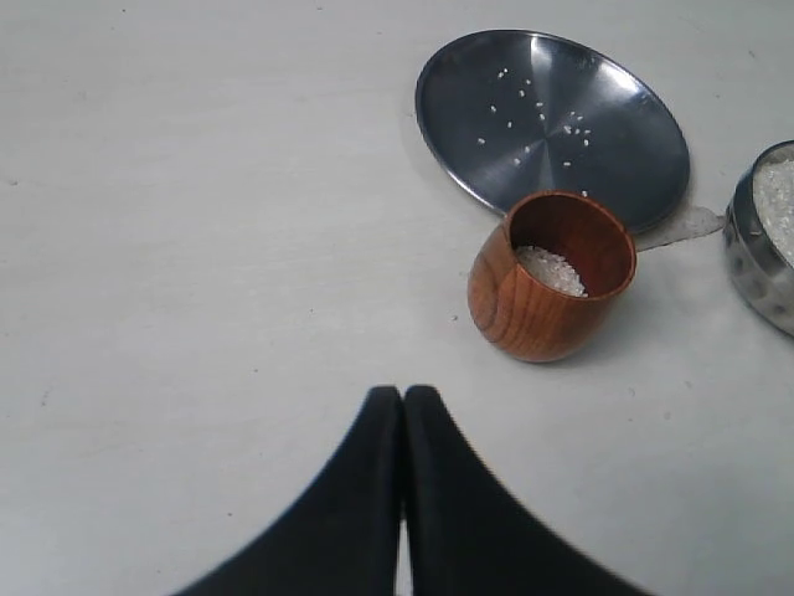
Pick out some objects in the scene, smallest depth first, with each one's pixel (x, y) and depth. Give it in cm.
brown wooden cup: [516, 313], 30.1 cm
silver metal bowl: [758, 271], 36.4 cm
dark metal plate: [511, 116], 46.2 cm

